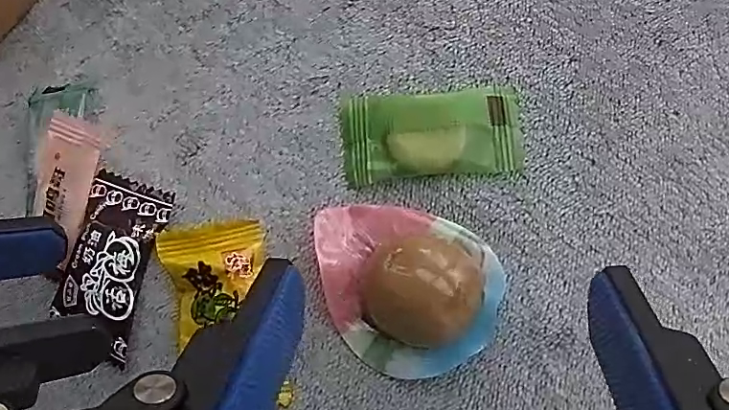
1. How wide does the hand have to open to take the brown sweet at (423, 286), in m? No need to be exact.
Approx. 0.03 meters
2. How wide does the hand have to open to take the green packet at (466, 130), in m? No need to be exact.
Approx. 0.02 meters
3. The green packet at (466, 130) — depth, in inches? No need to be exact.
Approx. 6 inches
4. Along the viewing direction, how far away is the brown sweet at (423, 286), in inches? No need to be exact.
Approx. 5 inches
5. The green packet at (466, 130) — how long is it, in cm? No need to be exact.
Approx. 5 centimeters
